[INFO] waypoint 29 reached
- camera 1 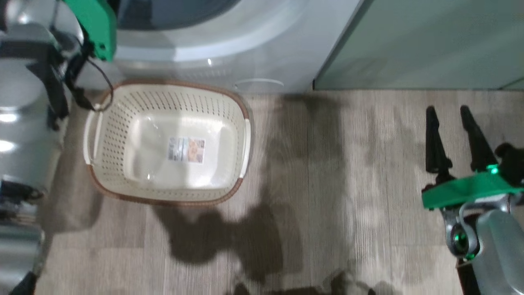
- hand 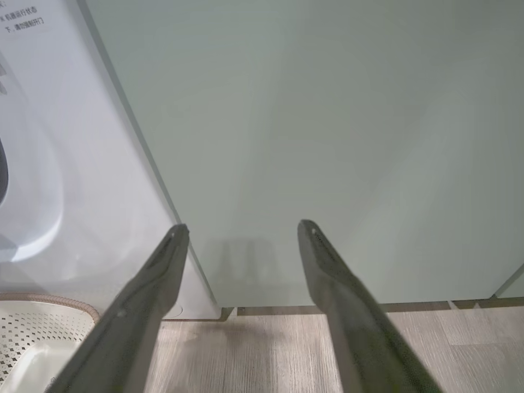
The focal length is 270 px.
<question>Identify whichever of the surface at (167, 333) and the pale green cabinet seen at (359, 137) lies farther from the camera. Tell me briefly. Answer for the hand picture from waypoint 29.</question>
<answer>The more distant is the surface at (167, 333).</answer>
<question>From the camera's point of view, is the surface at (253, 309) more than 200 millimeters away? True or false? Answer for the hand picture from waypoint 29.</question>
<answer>true</answer>
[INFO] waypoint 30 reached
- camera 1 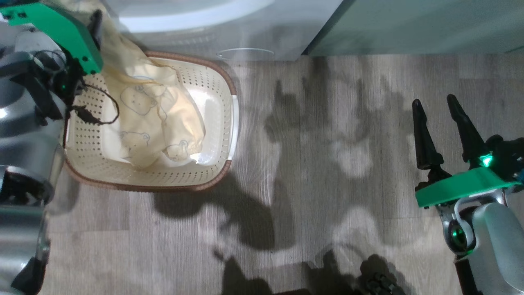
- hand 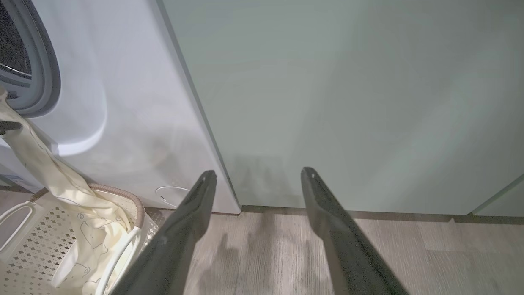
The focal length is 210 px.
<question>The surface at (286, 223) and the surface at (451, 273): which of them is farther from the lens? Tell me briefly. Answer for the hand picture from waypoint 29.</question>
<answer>It's the surface at (451, 273).</answer>
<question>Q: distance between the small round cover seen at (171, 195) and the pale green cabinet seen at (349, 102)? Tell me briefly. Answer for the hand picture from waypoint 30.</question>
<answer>approx 358 millimeters</answer>
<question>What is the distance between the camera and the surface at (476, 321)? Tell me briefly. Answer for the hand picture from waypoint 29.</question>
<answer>It's 464 millimeters away.</answer>
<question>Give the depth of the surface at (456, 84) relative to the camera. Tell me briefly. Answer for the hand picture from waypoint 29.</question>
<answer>Roughly 183 millimeters from the viewpoint.</answer>
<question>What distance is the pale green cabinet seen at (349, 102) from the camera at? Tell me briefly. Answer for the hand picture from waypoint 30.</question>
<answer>Its depth is about 199 millimeters.</answer>
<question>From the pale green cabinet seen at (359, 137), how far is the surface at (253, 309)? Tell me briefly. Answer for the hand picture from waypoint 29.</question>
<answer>Looks like 394 millimeters.</answer>
